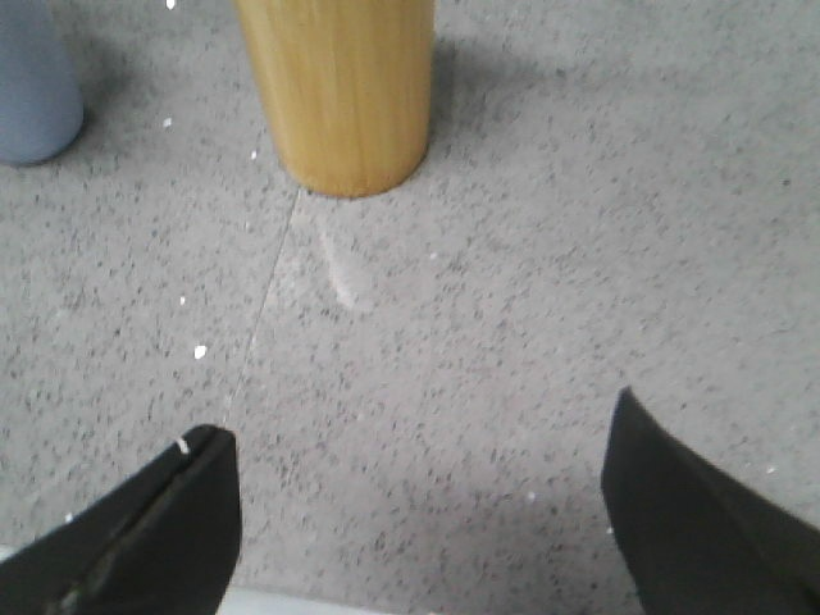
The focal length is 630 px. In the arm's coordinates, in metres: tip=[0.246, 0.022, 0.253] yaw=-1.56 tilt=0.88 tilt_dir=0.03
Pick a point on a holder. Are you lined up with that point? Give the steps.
Holder: at (340, 90)
Going straight down, the gripper lands at: (433, 565)
Gap right in the picture ≈ -0.030 m
Gap up in the picture ≈ 0.165 m
Picture right, in the arm's axes = (cos(yaw), sin(yaw)) = (cos(-1.56), sin(-1.56)) = (0.011, -1.000)
Picture up, in the arm's axes = (-sin(yaw), cos(yaw)) = (1.000, 0.011)
Move = gap right × picture right + gap up × picture up = -0.030 × (0.011, -1.000) + 0.165 × (1.000, 0.011) = (0.165, 0.032) m
Goal = tip + move = (0.246, 0.022) + (0.165, 0.032) = (0.411, 0.054) m
Length of the move = √(0.165² + 0.032²) = 0.168 m
Lined up (within 0.02 m)? 0.168 ≥ 0.02, so no
